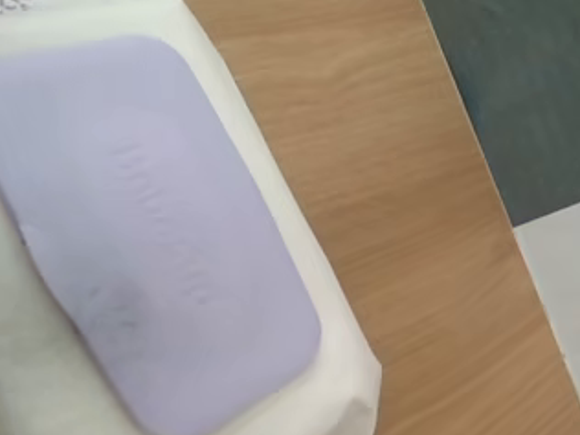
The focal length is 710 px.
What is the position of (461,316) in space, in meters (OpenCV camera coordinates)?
(0.085, 0.049, 0.343)

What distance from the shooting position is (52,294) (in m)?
0.184

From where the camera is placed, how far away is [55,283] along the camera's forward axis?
0.183m

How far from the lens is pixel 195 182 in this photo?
20.5cm

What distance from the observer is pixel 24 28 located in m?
0.203

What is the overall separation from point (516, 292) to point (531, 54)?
123mm

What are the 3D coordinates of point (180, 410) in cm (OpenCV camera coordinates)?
(-2.9, 5.1, 18.9)

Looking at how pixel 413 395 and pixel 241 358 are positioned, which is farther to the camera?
pixel 413 395

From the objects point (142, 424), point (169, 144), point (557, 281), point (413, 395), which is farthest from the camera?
point (557, 281)

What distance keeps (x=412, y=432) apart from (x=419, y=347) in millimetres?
40

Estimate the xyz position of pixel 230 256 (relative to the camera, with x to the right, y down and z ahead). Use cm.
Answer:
(-1.6, 1.1, 20.5)

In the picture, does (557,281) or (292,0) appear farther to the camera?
(557,281)

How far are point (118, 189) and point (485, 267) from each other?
0.731 ft

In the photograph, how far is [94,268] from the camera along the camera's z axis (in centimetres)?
18.7

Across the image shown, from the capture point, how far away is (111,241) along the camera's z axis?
0.190m

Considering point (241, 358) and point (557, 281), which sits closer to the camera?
point (241, 358)

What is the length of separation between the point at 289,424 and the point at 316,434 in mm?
11

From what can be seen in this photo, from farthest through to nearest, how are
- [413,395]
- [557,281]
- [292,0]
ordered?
[557,281], [292,0], [413,395]

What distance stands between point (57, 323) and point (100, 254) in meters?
0.020

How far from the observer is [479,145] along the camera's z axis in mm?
387

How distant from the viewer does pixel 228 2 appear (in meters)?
0.325

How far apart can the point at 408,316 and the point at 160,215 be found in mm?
163

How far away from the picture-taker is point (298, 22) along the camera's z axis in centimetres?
34.1
